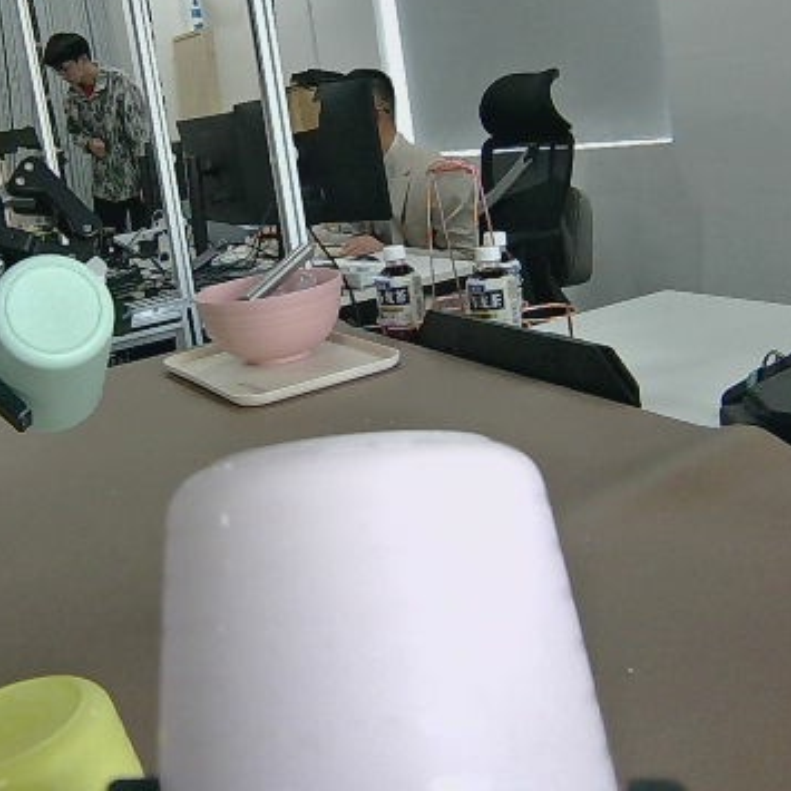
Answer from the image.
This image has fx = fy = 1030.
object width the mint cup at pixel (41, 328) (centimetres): 6.4
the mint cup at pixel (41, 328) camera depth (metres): 0.487
